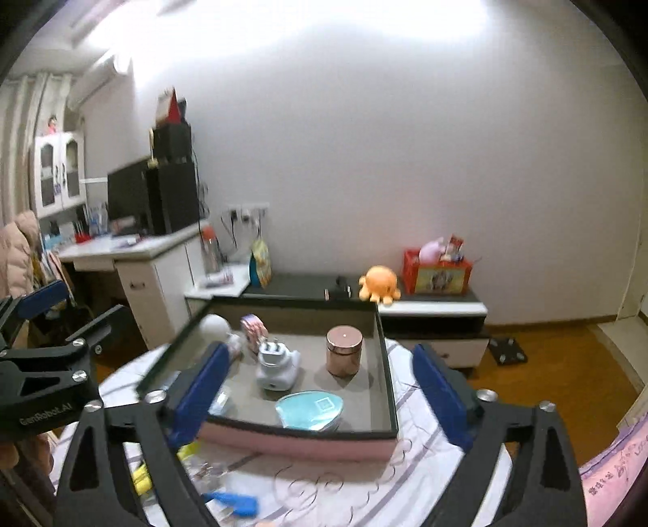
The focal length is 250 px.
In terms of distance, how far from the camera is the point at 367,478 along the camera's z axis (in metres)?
0.177

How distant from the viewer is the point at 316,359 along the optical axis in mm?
343

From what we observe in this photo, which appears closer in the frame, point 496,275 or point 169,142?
point 169,142

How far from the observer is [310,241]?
133.2cm

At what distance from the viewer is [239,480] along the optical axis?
6.83 inches

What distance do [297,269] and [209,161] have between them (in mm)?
817

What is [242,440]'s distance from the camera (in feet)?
0.649

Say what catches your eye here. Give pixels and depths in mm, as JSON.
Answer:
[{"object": "shiny copper cylinder", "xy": [344, 350], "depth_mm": 293}]

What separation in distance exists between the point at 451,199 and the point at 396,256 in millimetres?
441

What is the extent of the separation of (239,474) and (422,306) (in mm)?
1010

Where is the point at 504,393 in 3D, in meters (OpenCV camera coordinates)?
(0.964, 0.596, 0.927)

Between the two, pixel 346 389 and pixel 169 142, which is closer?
pixel 346 389

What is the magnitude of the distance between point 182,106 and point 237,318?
50.16 inches

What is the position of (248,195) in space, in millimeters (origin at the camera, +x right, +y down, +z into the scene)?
(-385, -447, 1272)

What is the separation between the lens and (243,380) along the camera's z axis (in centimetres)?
30.1

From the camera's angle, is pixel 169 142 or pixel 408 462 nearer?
pixel 408 462

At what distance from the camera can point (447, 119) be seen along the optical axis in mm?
966

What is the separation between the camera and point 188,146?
1075mm
